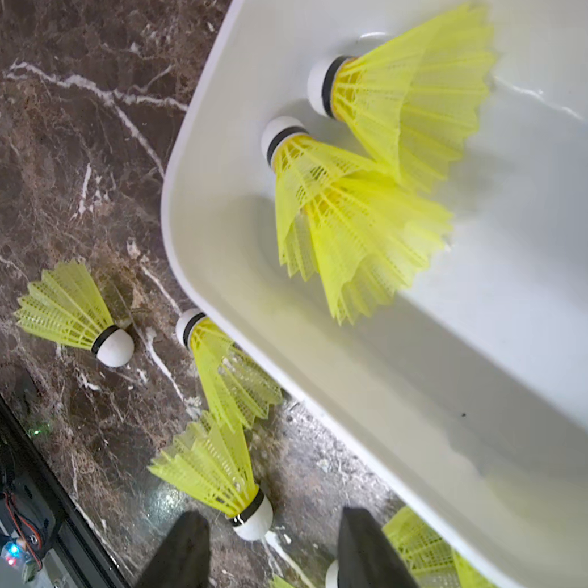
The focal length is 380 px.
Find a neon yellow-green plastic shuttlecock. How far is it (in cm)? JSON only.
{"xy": [239, 388], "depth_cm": 21.1}
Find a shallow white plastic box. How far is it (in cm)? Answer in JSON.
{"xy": [576, 395], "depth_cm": 16.8}
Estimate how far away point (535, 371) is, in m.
0.174
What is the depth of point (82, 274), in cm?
29.2
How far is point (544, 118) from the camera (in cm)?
16.5
